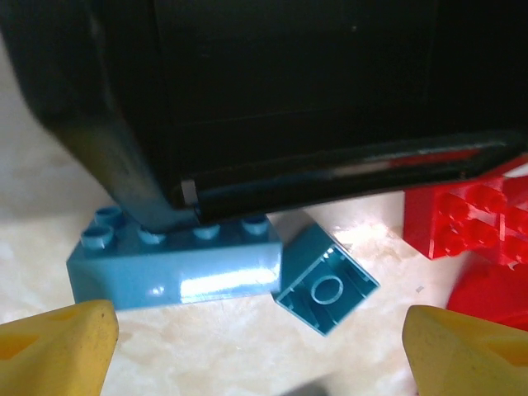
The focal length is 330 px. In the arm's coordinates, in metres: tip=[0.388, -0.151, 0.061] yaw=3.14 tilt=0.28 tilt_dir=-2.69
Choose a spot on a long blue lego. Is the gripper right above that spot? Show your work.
Long blue lego: at (177, 268)
Going straight down, the gripper lands at: (250, 291)
Gap right in the image ~ -0.022 m
Gap up in the image ~ 0.011 m
Image right, in the arm's axes = (cos(yaw), sin(yaw)) = (cos(3.14), sin(3.14)) = (-1.000, 0.002)
Image up, in the arm's axes = (-sin(yaw), cos(yaw)) = (-0.002, -1.000)
Move = gap right * image right + gap up * image up = -0.022 * (-1.000, 0.002) + 0.011 * (-0.002, -1.000) = (0.022, -0.011) m
Goal = tip + move = (0.388, -0.151) + (0.022, -0.011) = (0.410, -0.162) m
Distance to move = sqrt(0.022**2 + (-0.011)**2) = 0.025 m
Lined up (within 0.02 m)? 0.025 >= 0.02, so no
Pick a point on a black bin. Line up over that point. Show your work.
Black bin: at (329, 99)
Going straight down, the gripper lands at: (250, 291)
Gap right in the image ~ 0.036 m
Gap up in the image ~ 0.059 m
Image right, in the arm's axes = (cos(yaw), sin(yaw)) = (cos(3.14), sin(3.14)) = (-1.000, 0.002)
Image up, in the arm's axes = (-sin(yaw), cos(yaw)) = (-0.002, -1.000)
Move = gap right * image right + gap up * image up = 0.036 * (-1.000, 0.002) + 0.059 * (-0.002, -1.000) = (-0.036, -0.059) m
Goal = tip + move = (0.388, -0.151) + (-0.036, -0.059) = (0.352, -0.210) m
Distance to move = sqrt((-0.036)**2 + (-0.059)**2) = 0.069 m
Lined up to begin with (within 0.02 m)? 0.069 >= 0.02, so no
